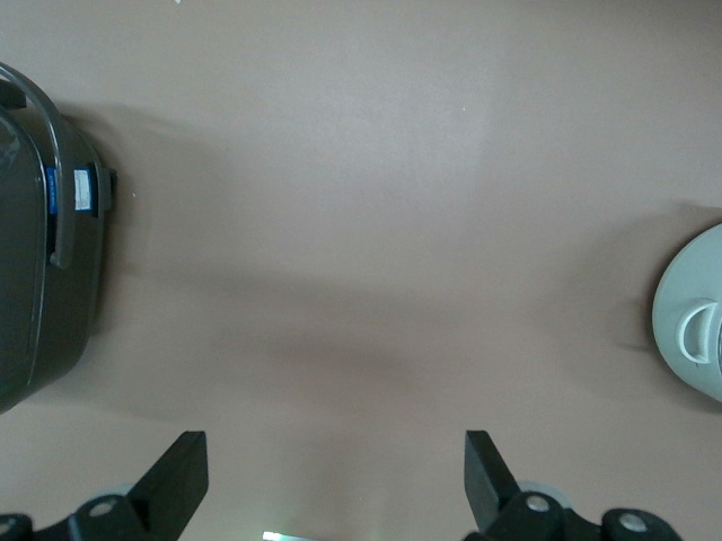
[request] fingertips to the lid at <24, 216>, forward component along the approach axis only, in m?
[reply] Still 0.261 m.
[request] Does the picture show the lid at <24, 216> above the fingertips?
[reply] Yes.
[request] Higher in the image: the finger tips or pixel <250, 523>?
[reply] In the image, the finger tips appear higher than pixel <250, 523>.
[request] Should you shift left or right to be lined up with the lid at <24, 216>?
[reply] Left, that's it.
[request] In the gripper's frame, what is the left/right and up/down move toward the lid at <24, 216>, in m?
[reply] You'd move 0.317 m left and 0.096 m up.
